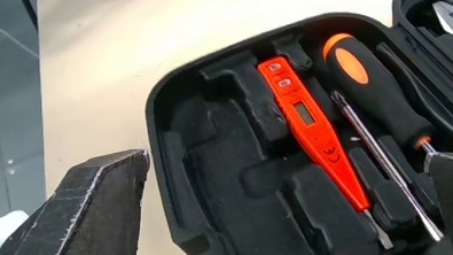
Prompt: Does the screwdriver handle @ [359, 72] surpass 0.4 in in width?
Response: yes

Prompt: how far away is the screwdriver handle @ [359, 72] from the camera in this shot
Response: I'd say 9.4 in.

